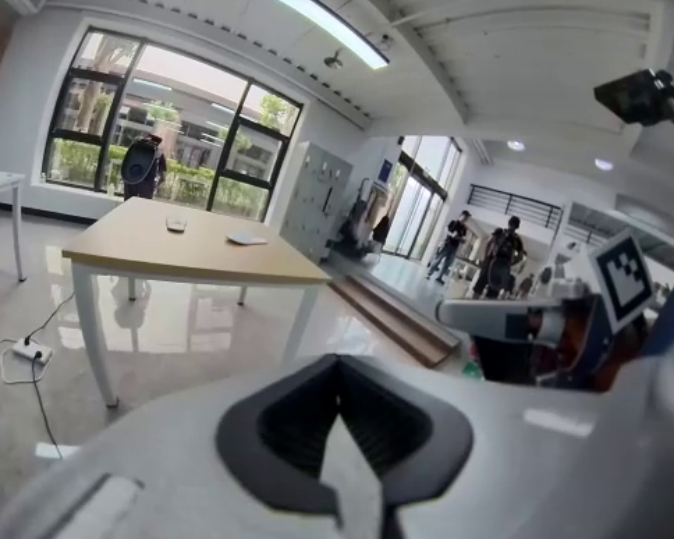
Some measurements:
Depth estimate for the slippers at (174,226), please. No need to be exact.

about 30 in

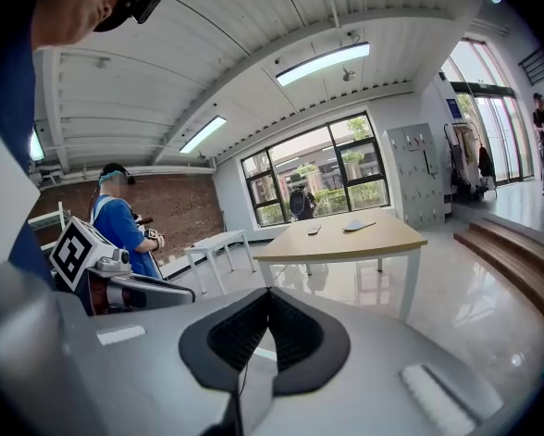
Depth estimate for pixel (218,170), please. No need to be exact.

about 158 in

